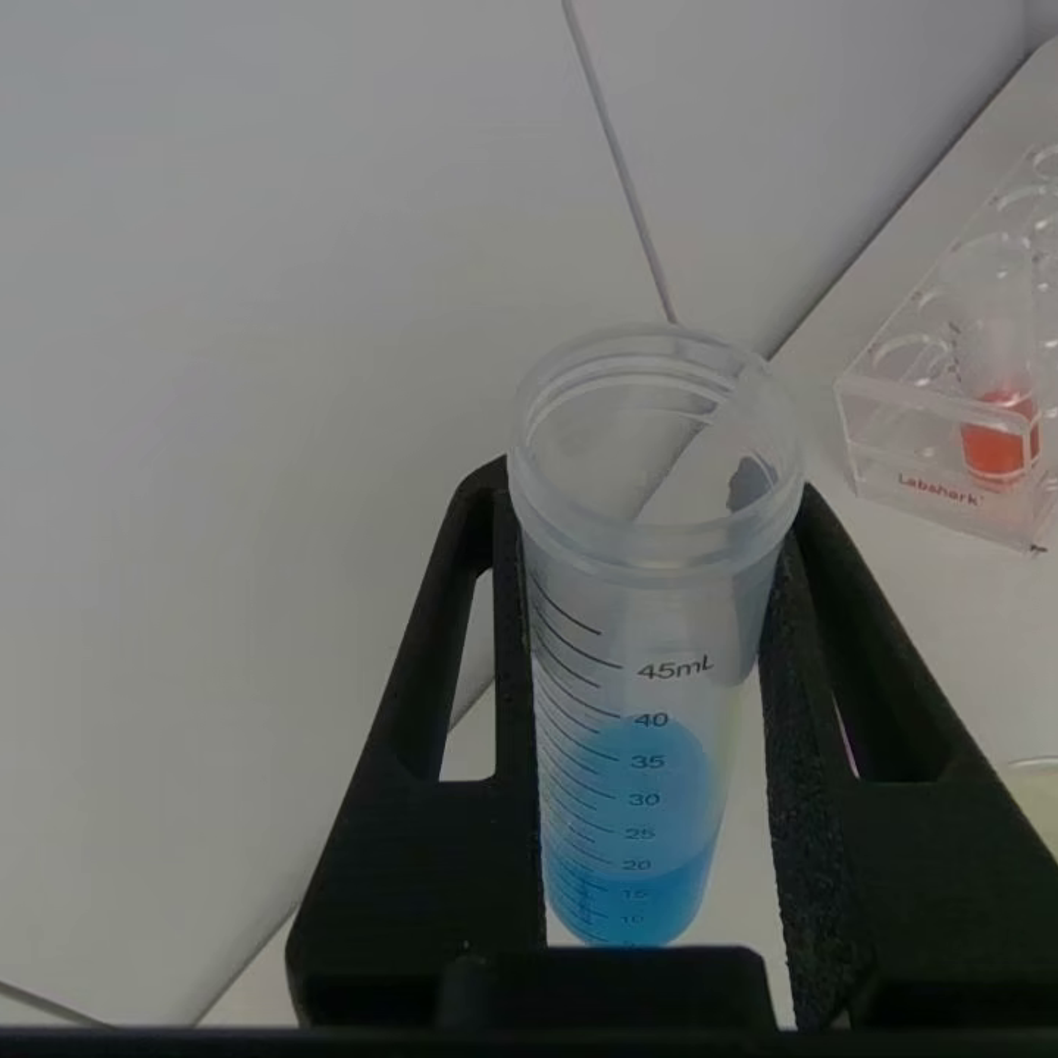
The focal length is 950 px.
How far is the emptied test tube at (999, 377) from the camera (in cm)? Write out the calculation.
Real span: about 10.0 cm
Opposite edges: (981, 237), (1014, 483)
Apparent span = sqrt((1014 - 981)^2 + (483 - 237)^2) = 248 px
Distance = focal length * real span / apparent span = 950 * 10.0 / 248 = 38.3 cm
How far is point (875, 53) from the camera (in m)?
0.542
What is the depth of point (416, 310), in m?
0.379
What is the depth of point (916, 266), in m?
0.555
